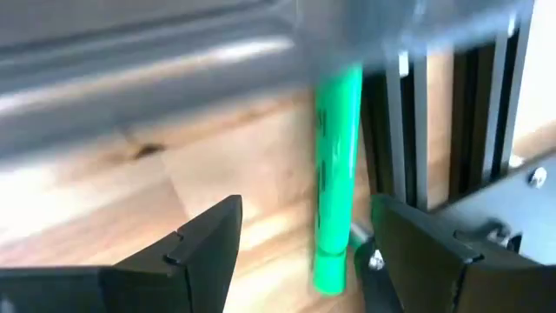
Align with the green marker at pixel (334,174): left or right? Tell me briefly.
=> Right, no doubt.
